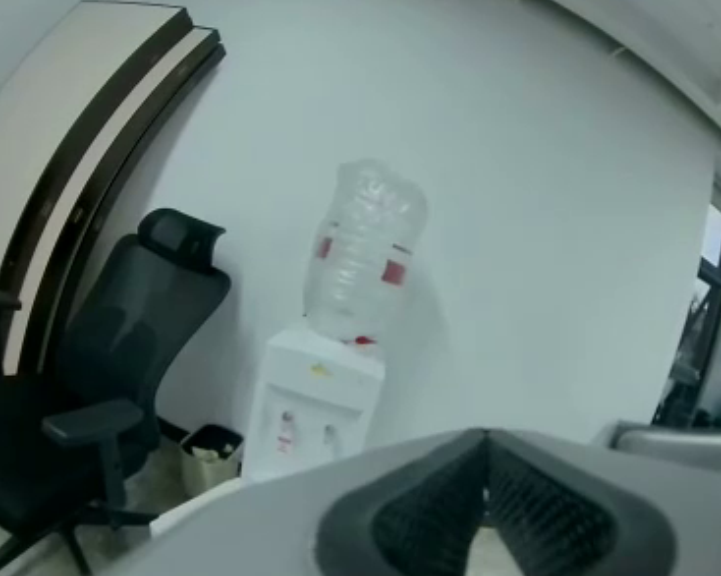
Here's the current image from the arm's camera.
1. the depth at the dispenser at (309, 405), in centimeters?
72.5 centimeters
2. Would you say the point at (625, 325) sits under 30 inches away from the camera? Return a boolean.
false
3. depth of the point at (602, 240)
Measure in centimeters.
101.0 centimeters
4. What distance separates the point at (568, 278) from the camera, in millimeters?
1037 millimeters
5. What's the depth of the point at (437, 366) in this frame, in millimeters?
1115 millimeters
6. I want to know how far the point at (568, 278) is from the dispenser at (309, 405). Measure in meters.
1.095 meters
